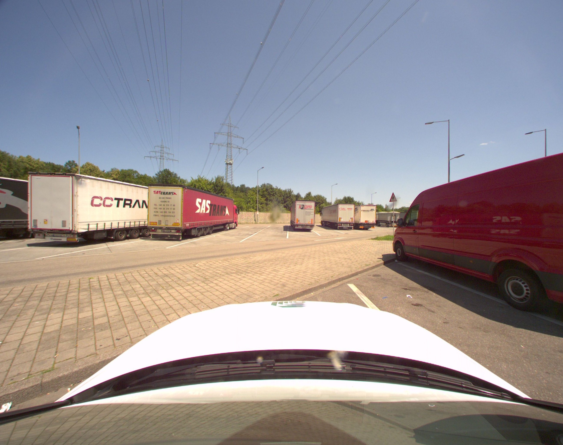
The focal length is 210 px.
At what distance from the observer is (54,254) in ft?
32.1

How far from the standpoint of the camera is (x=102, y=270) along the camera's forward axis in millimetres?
6464

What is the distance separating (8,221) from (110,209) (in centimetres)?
656

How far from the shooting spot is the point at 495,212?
13.4ft

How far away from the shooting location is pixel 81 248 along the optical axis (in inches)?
455

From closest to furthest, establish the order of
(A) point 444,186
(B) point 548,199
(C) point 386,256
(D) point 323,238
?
(B) point 548,199 < (A) point 444,186 < (C) point 386,256 < (D) point 323,238

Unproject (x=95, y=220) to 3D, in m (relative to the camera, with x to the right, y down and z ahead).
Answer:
(-11.38, -0.08, 12.62)

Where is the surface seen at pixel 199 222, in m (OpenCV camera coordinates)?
(-7.33, 0.14, 18.03)

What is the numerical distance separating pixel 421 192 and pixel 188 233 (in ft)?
51.7

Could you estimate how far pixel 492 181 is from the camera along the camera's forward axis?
420cm

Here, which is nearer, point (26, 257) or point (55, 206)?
point (26, 257)

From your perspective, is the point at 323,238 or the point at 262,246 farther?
the point at 323,238

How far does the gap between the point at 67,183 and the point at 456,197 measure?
17.2m

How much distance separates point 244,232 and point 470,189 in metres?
21.0

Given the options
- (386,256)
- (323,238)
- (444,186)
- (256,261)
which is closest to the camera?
(444,186)

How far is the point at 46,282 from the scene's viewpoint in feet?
17.1

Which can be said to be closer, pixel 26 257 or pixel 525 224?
pixel 525 224

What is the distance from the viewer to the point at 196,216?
1730 cm

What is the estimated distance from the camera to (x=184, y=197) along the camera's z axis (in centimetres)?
1527

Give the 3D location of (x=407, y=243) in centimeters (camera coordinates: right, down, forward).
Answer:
(433, 77, 747)

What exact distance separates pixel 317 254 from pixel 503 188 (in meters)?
5.85

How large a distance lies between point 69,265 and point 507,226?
481 inches

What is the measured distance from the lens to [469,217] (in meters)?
4.69
